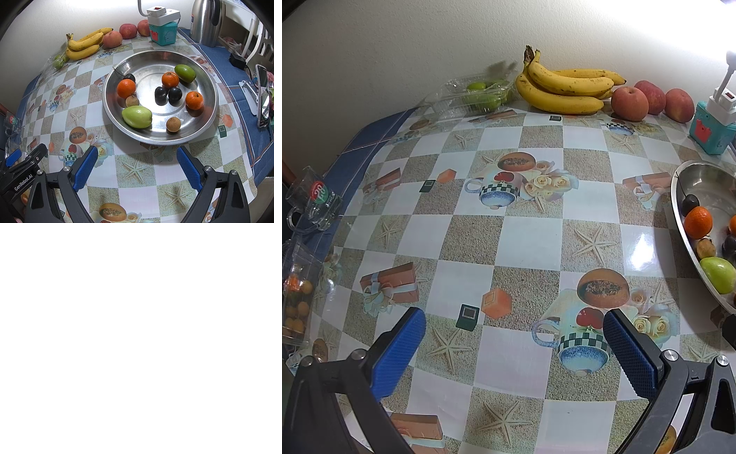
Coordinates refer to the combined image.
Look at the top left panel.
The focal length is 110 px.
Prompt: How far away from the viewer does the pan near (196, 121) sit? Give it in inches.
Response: Roughly 6.8 in

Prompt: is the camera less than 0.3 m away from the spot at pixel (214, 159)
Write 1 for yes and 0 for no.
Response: 1

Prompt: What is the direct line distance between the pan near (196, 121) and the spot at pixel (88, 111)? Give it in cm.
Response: Roughly 23.6 cm

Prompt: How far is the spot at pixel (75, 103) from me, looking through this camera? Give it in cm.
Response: Roughly 24.8 cm

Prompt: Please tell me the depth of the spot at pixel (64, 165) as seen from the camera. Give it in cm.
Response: Roughly 18.5 cm

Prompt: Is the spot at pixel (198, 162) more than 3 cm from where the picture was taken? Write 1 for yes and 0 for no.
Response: 1

